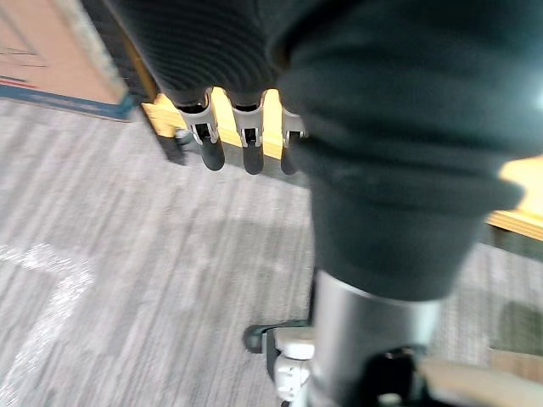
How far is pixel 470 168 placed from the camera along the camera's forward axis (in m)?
0.064

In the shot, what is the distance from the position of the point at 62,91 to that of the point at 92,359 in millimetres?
615

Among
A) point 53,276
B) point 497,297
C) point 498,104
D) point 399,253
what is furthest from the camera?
point 497,297

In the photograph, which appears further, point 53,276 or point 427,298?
point 53,276

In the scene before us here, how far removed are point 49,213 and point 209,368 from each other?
19.71 inches

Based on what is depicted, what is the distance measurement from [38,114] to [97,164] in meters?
0.226

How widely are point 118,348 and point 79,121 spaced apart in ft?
1.858

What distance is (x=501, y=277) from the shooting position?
25.54 inches

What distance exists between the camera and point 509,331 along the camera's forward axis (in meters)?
0.608

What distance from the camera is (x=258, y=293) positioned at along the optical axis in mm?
575

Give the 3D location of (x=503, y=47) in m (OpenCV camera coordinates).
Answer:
(0.045, -0.032, 0.050)

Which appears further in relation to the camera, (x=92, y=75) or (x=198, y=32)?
(x=92, y=75)

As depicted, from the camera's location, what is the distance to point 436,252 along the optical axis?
7.6 centimetres

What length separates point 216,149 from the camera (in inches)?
6.06

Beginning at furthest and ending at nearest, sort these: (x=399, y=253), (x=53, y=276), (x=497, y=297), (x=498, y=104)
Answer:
(x=497, y=297) > (x=53, y=276) > (x=399, y=253) > (x=498, y=104)

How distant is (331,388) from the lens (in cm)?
11.0

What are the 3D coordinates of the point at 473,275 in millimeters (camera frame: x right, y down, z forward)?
(487, 161, 643)

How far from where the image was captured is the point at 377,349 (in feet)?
0.314

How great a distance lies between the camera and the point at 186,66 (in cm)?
7.3

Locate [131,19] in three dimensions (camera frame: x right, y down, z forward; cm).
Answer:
(-3.4, -4.4, 5.9)

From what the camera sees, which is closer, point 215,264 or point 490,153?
point 490,153

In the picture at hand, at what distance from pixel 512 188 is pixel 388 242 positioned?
0.115 ft

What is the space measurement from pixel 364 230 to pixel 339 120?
0.033 meters
